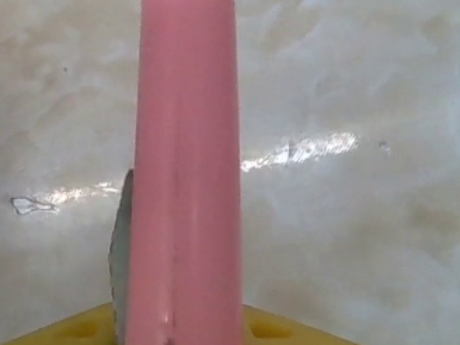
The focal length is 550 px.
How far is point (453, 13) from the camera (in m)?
0.242
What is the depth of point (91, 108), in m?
0.234
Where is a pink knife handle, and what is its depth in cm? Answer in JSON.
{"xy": [183, 342], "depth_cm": 6.3}
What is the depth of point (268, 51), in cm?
23.8
